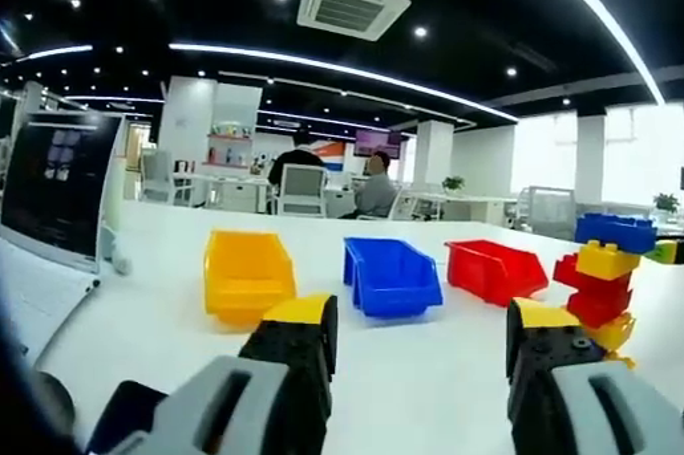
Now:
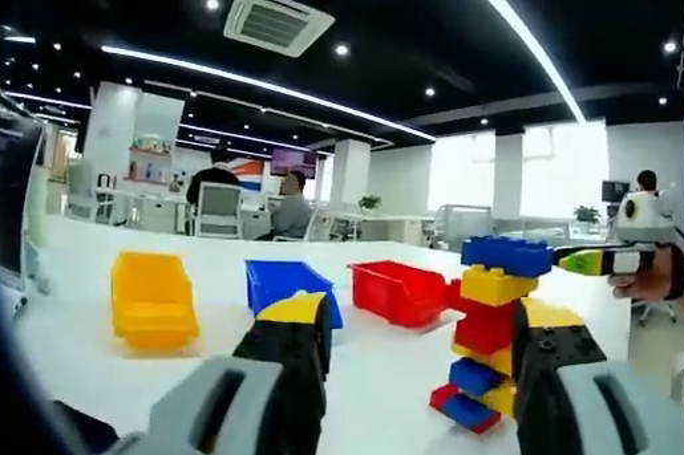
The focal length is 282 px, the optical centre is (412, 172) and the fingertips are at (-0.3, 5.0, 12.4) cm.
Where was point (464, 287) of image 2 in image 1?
[579, 261]
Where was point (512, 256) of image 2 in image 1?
[624, 233]
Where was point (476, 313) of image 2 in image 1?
[589, 288]
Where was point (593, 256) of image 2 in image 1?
[668, 246]
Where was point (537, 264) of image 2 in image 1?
[644, 242]
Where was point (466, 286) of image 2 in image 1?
[581, 261]
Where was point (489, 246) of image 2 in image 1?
[603, 222]
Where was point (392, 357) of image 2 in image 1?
[486, 335]
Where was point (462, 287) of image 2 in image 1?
[578, 261]
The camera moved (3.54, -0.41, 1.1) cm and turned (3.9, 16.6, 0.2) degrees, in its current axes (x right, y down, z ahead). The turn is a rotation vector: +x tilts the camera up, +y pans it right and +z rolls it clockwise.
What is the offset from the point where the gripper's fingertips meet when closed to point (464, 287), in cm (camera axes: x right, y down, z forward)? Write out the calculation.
Same point in image 1: (579, 261)
Lens distortion: too large to triangulate
Depth by eye ≈ 18.1 cm
Right of the camera ≈ 3.6 cm
Down from the camera ≈ 7.9 cm
Offset = (right, down, depth) - fingertips = (3.6, 7.9, 18.1) - (-0.3, 5.0, 12.4) = (3.9, 2.9, 5.7) cm
Would the fingertips close on that exact spot? no
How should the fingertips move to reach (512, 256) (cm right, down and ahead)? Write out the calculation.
Same point in image 1: (624, 233)
Lens distortion: too large to triangulate
Depth by eye ≈ 17.2 cm
Right of the camera ≈ 6.6 cm
Down from the camera ≈ 5.6 cm
Offset = (right, down, depth) - fingertips = (6.6, 5.6, 17.2) - (-0.3, 5.0, 12.4) = (6.9, 0.6, 4.8) cm
Would the fingertips close on that exact spot? no
